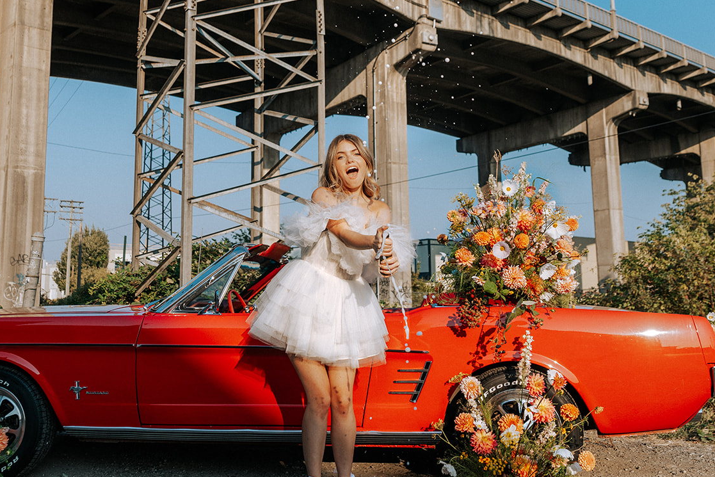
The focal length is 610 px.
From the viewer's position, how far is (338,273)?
3281 mm

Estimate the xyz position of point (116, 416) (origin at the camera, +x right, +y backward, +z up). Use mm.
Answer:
(-1442, -3637, -1060)

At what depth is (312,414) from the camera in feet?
10.3

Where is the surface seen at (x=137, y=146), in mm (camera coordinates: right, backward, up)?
(-4488, -12252, 1867)

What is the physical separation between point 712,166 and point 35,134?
1308 inches

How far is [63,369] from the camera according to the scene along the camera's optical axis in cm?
365

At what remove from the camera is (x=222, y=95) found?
2617cm

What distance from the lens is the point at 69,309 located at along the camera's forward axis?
4.17m

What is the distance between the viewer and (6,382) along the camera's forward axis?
143 inches

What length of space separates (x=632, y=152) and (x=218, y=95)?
24244 mm

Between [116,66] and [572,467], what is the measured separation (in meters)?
24.1

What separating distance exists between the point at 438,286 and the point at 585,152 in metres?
34.7

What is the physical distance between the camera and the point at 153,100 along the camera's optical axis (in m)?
11.9

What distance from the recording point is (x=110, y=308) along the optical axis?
13.8 ft

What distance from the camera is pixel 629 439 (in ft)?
16.1

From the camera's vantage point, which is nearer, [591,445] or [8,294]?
[591,445]

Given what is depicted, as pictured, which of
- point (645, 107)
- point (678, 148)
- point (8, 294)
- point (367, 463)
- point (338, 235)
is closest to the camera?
point (338, 235)

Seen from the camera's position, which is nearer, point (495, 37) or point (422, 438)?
point (422, 438)

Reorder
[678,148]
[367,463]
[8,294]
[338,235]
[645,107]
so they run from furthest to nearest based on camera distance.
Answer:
[678,148], [645,107], [8,294], [367,463], [338,235]

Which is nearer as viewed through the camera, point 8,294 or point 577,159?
point 8,294

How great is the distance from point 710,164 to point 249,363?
36.3 meters

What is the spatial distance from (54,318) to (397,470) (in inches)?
94.6

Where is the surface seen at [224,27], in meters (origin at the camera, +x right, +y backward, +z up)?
(-4.60, -20.70, 7.26)
